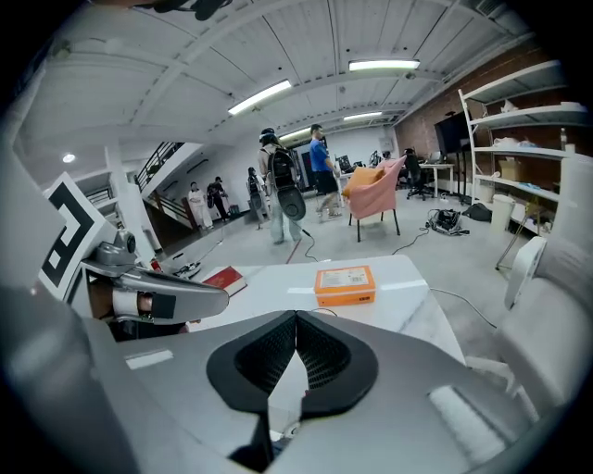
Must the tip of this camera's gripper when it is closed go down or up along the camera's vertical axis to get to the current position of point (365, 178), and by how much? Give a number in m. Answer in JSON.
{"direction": "up", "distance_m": 0.815}

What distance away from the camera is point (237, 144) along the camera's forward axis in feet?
12.54

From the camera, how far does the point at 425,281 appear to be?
0.32m

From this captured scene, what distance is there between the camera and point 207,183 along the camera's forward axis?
14.967 feet

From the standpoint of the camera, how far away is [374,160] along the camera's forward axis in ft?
8.95

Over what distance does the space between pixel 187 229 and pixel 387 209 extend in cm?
576.8

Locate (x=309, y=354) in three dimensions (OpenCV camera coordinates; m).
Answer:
(0.009, 0.084, 0.087)

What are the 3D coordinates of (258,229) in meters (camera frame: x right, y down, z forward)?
(-0.914, -0.267, 3.217)

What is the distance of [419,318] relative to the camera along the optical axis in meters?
0.24

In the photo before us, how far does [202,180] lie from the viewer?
449.2 centimetres

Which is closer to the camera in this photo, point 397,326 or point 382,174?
point 397,326

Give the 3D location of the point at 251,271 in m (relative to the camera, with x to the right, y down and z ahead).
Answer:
(-0.219, 0.151, 0.649)

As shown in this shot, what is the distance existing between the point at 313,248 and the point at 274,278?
44.47 inches

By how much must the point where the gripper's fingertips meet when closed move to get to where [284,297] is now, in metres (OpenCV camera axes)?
(-0.033, 0.136, 0.338)

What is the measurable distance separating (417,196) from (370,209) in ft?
8.11

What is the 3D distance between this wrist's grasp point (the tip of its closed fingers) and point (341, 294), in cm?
27.0

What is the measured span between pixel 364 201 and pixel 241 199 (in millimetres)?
4324

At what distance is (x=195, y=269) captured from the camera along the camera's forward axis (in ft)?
5.70

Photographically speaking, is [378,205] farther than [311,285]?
Yes

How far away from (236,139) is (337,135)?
3.54 metres

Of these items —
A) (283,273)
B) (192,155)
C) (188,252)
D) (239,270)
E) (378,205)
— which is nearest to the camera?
(283,273)

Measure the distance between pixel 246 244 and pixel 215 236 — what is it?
1.22 metres

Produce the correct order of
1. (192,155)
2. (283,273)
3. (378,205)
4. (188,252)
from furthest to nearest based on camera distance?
(192,155) → (188,252) → (378,205) → (283,273)

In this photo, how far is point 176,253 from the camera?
85.26 inches

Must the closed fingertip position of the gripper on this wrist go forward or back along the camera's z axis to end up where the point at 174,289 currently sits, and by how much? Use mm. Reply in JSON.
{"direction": "back", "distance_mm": 18}

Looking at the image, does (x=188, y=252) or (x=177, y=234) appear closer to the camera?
(x=188, y=252)

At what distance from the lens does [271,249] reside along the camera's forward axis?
1.93 m
